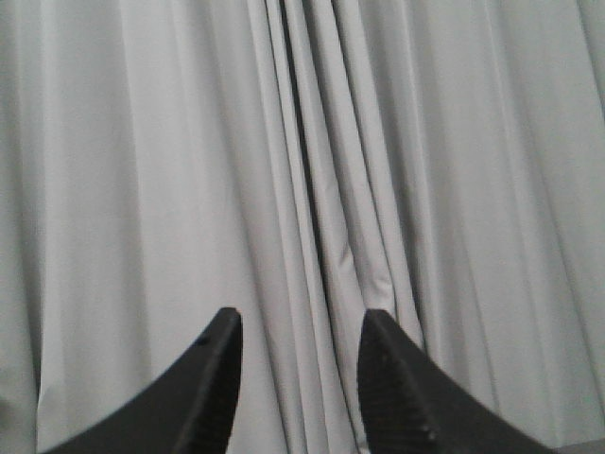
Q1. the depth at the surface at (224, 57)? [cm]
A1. 75 cm.

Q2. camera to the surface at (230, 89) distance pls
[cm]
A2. 75 cm.

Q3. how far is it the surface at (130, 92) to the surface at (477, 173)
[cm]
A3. 59 cm.

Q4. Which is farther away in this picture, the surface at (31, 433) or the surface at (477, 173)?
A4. The surface at (477, 173).

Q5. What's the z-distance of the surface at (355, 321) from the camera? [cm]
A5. 72 cm.

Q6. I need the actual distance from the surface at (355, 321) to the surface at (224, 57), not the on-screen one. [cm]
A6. 47 cm.

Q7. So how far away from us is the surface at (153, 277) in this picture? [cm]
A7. 74 cm.

